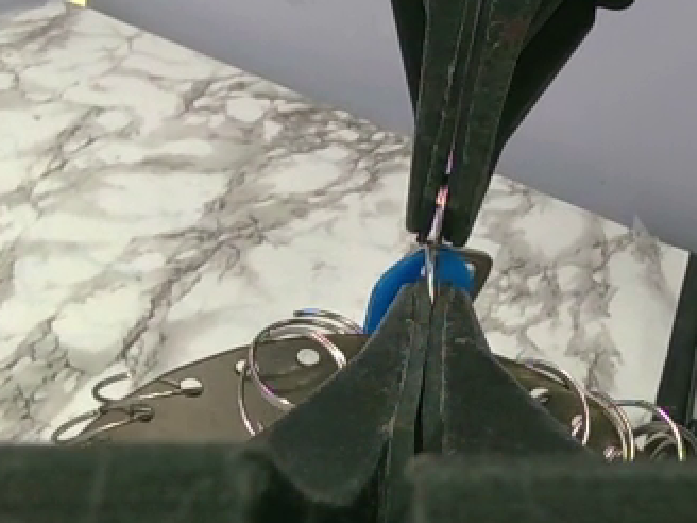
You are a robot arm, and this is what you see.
estimated depth of the point at (156,58):
853 mm
farther from viewpoint the point at (570,307) vs the point at (587,483):
the point at (570,307)
Distance (the point at (247,273), the point at (156,58)):
356 mm
farther from viewpoint the point at (126,356) vs the point at (192,230):
the point at (192,230)
